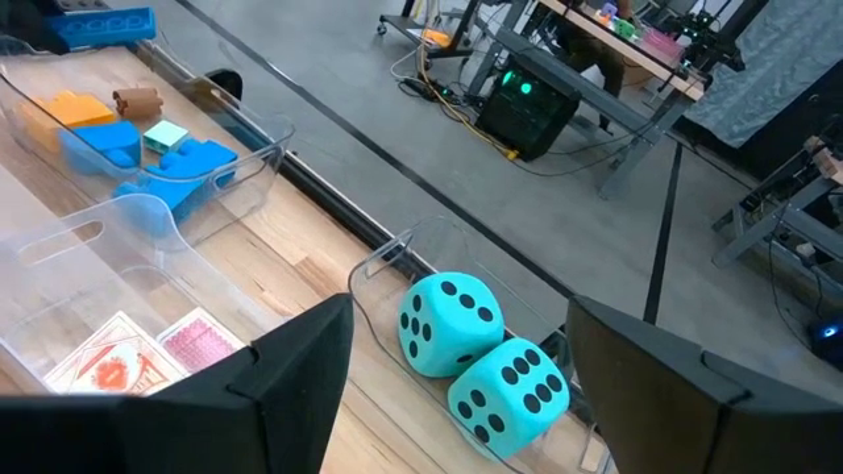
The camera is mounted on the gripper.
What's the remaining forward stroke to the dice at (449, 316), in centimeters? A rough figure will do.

25cm

